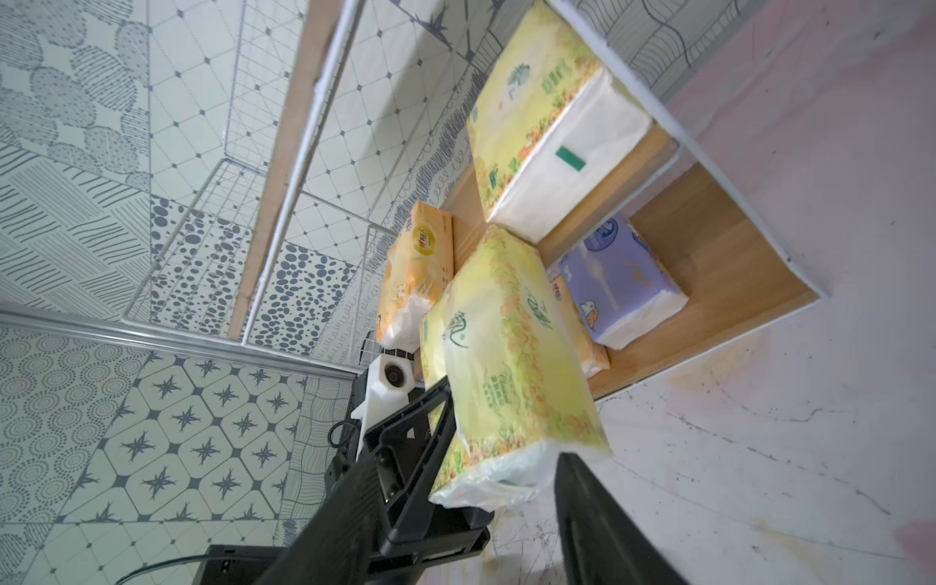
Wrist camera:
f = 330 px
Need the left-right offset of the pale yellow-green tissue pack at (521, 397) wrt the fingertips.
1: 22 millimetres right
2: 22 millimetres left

1

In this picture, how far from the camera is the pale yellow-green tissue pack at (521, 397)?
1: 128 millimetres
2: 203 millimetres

1

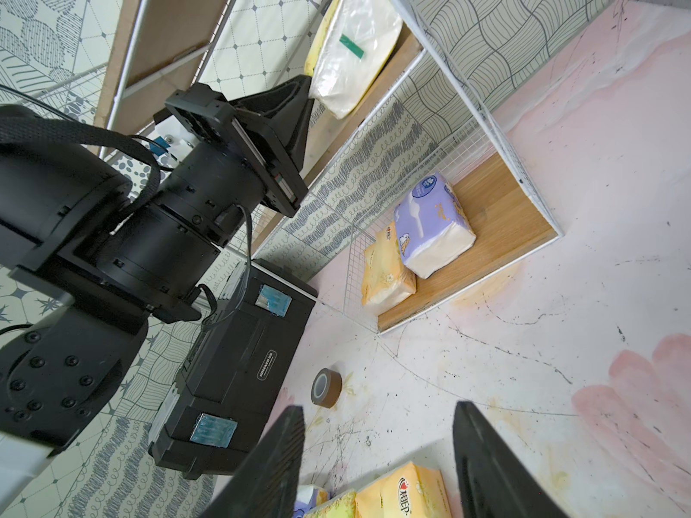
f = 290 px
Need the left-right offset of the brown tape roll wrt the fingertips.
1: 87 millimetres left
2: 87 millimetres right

1

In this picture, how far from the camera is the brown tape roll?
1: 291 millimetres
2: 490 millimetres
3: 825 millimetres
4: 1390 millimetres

2

